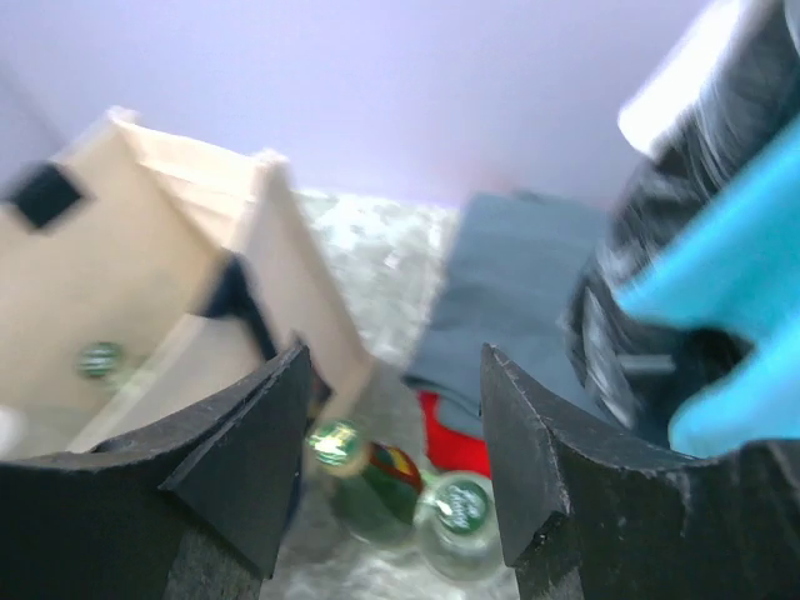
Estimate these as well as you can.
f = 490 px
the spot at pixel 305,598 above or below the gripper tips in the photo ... Below.
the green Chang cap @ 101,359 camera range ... 32.2 cm.
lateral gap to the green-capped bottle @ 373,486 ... 1.7 cm left.
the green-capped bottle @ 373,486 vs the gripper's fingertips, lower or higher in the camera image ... Lower.
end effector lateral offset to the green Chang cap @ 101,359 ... 19.9 cm left.
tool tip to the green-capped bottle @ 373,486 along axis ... 2.0 cm.
